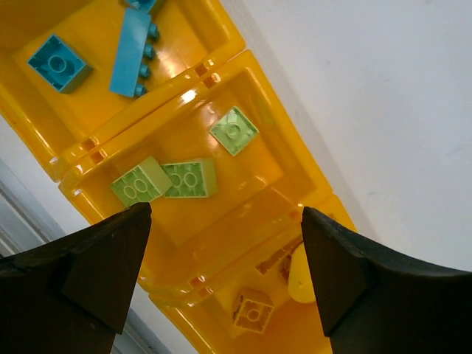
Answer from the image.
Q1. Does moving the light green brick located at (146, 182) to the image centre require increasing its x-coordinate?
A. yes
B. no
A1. A

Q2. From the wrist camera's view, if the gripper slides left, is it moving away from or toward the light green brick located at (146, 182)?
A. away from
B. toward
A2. B

